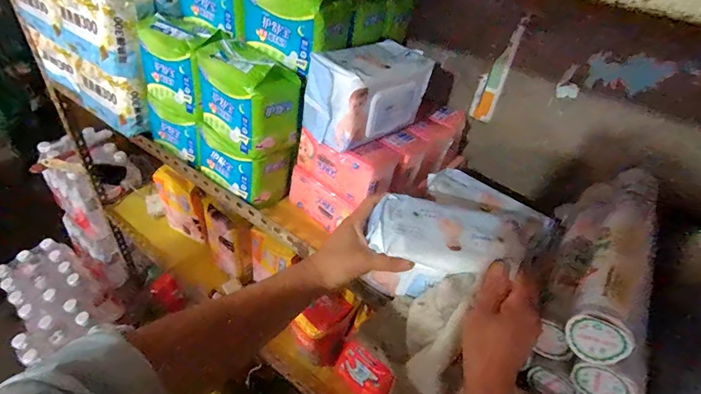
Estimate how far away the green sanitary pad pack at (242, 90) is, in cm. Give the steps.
Edges: (249, 45), (249, 156)
Actual size ≈ 14.8 cm
Apparent size = 156 - 45 = 111 px
Focal length ≈ 380 px
Distance = focal length · actual size / apparent size = 380 · 14.8 / 111 = 50.7 cm
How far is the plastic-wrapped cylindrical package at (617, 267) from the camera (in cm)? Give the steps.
Edges: (650, 174), (594, 364)
Actual size ≈ 20.4 cm
Apparent size = √((650 - 594)² + (364 - 174)²) = 198 px
Distance = focal length · actual size / apparent size = 380 · 20.4 / 198 = 39.2 cm
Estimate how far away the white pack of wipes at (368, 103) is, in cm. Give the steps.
Edges: (304, 94), (424, 94)
Actual size ≈ 15.8 cm
Apparent size = 424 - 304 = 120 px
Distance = focal length · actual size / apparent size = 380 · 15.8 / 120 = 50.0 cm
